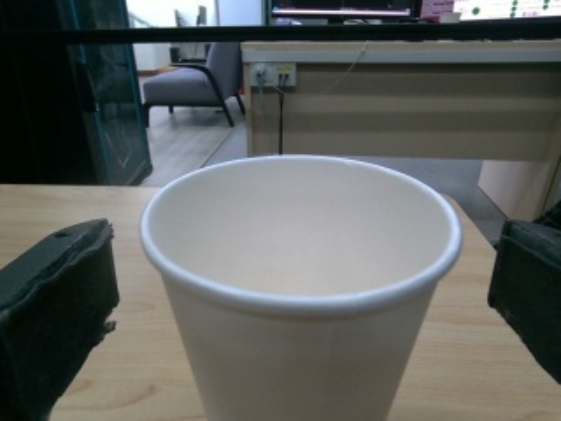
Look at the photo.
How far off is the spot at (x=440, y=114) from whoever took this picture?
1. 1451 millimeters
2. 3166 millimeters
1. 1451 millimeters

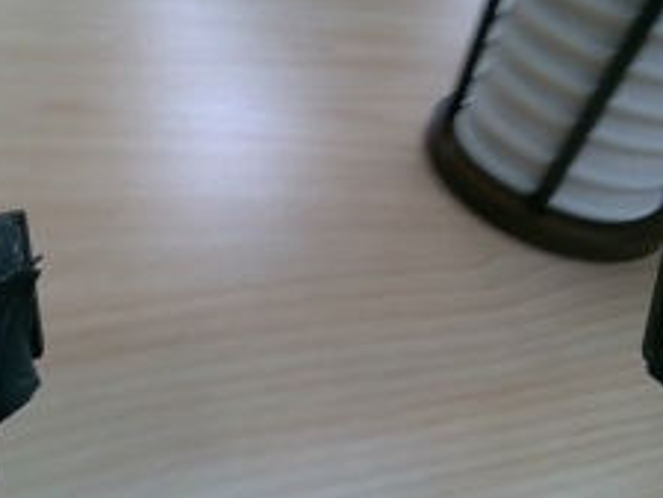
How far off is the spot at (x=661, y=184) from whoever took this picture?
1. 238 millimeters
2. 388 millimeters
1. 238 millimeters

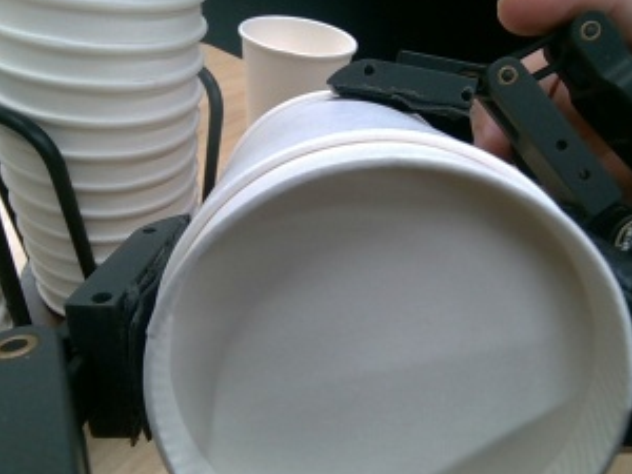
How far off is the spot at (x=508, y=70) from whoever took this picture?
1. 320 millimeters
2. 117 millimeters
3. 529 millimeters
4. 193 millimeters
2. 117 millimeters

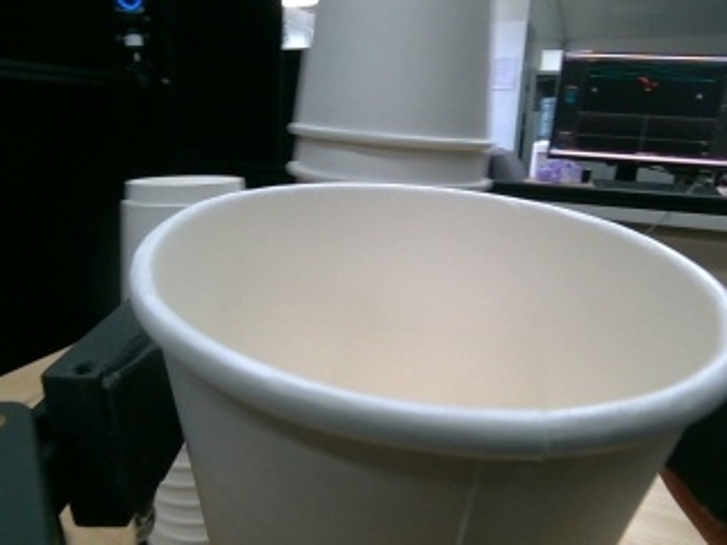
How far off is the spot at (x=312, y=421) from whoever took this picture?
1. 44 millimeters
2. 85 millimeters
1. 44 millimeters

